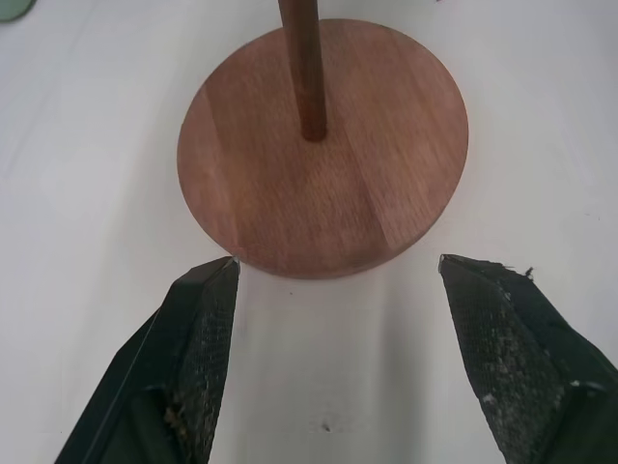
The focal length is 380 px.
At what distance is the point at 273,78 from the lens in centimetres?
19.8

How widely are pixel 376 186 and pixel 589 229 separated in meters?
0.091

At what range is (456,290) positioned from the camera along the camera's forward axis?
0.095 meters

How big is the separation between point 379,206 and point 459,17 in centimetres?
12.0

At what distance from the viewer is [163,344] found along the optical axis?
0.065m

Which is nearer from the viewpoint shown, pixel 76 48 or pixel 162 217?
pixel 162 217

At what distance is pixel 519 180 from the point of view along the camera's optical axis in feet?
0.556

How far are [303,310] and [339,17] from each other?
165 millimetres

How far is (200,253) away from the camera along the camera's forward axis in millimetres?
187

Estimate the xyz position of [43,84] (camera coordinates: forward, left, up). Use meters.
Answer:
(0.247, 0.174, 0.098)

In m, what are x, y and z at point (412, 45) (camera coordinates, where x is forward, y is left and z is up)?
(0.190, -0.052, 0.095)

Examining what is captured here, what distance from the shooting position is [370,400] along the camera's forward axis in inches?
5.95

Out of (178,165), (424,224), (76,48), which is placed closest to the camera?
(424,224)

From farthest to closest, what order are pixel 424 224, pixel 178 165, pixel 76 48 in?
pixel 76 48, pixel 178 165, pixel 424 224

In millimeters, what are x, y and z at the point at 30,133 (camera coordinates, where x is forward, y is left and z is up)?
(236, 174, 63)

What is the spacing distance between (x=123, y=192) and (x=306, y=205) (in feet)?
0.348

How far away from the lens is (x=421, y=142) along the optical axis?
0.173m

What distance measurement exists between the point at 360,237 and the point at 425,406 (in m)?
0.072

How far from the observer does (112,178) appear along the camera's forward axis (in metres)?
0.211

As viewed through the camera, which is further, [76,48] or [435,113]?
[76,48]

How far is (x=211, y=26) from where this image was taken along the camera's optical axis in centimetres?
23.2

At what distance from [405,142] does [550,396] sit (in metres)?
0.133
